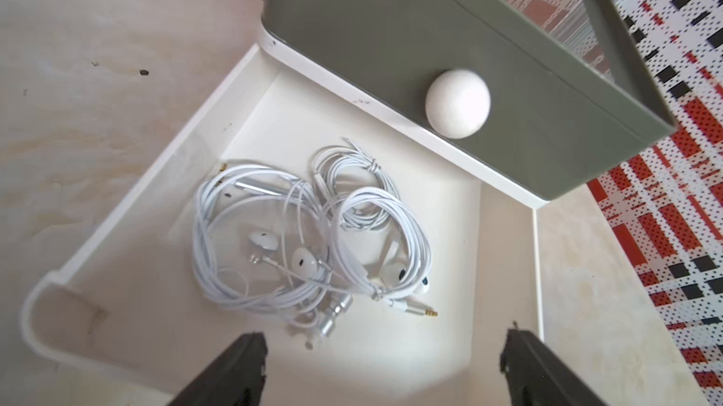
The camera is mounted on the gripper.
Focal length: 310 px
1. To grasp the white knob at [458, 98], what opening width is needed?
2.8 cm.
2. How far into the scene is the white knob at [458, 98], counting from the camera?
13.3 cm.
